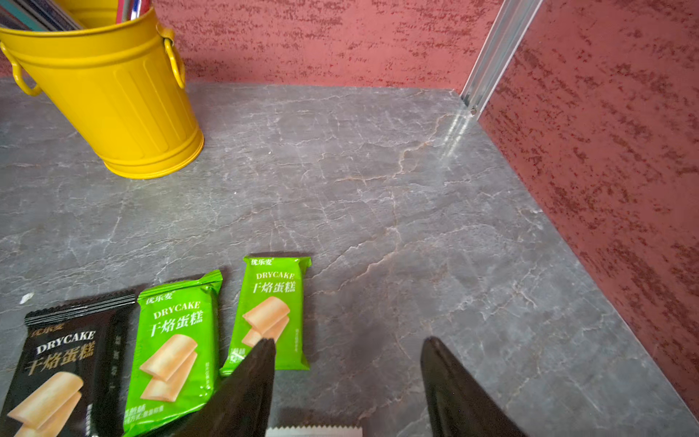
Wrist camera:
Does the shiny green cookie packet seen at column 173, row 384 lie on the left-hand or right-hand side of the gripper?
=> left
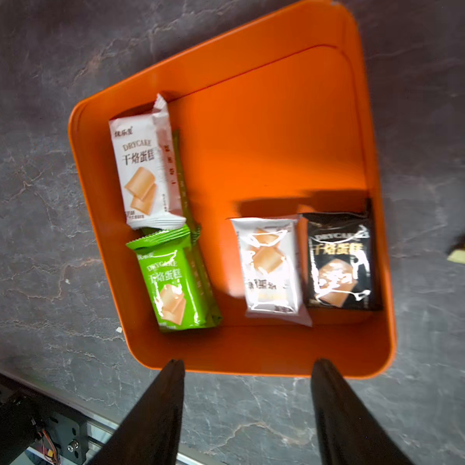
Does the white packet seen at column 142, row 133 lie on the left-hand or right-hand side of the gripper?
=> left
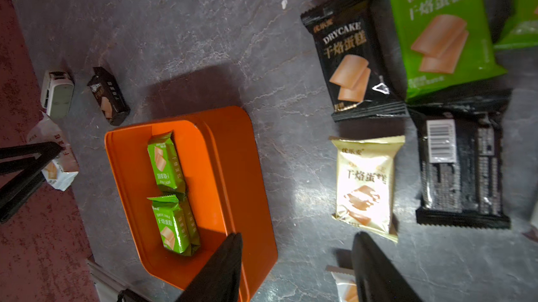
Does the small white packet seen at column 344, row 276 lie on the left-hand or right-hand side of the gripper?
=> right
